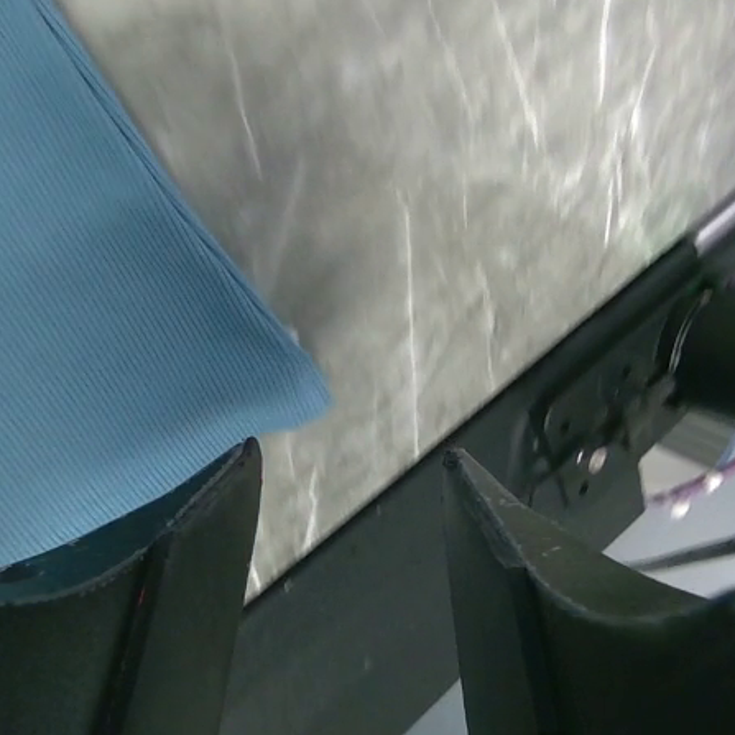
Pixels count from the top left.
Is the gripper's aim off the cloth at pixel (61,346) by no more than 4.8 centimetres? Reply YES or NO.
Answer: NO
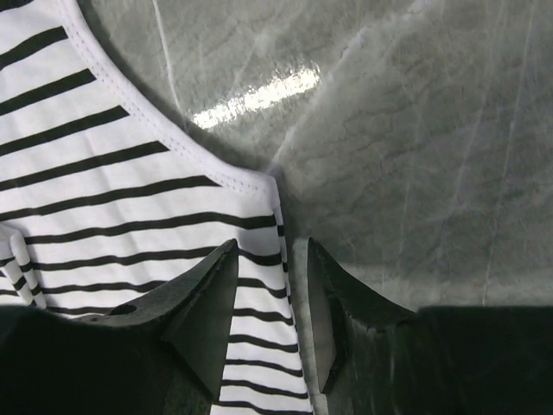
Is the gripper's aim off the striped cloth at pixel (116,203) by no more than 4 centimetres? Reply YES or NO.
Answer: NO
